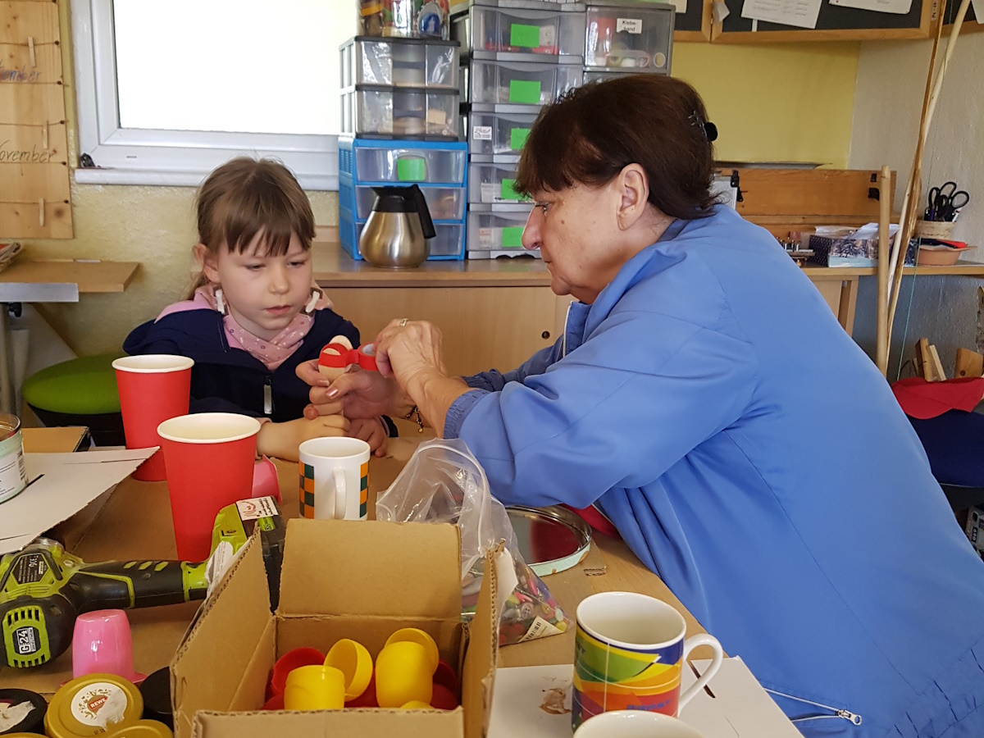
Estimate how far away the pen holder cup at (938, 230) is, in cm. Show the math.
Opposite edges: (916, 229), (953, 230)
Actual size ≈ 12.2 cm
Apparent size = sqrt((953 - 916)^2 + (230 - 229)^2) = 37 px
Focal length ≈ 850 px
Depth = focal length * actual size / apparent size = 850 * 12.2 / 37 = 280.3 cm
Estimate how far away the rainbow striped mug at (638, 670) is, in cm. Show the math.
Opposite edges: (574, 659), (723, 659)
Actual size ≈ 10.4 cm
Apparent size = 723 - 574 = 149 px
Depth = focal length * actual size / apparent size = 850 * 10.4 / 149 = 59.3 cm
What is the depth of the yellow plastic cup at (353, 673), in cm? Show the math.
Opposite edges: (335, 642), (364, 691)
Actual size ≈ 4.1 cm
Apparent size = sqrt((364 - 335)^2 + (691 - 642)^2) = 57 px
Depth = focal length * actual size / apparent size = 850 * 4.1 / 57 = 61.1 cm
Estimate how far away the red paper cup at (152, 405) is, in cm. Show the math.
Opposite edges: (152, 354), (152, 481)
Actual size ≈ 16.7 cm
Apparent size = 481 - 354 = 127 px
Depth = focal length * actual size / apparent size = 850 * 16.7 / 127 = 111.8 cm
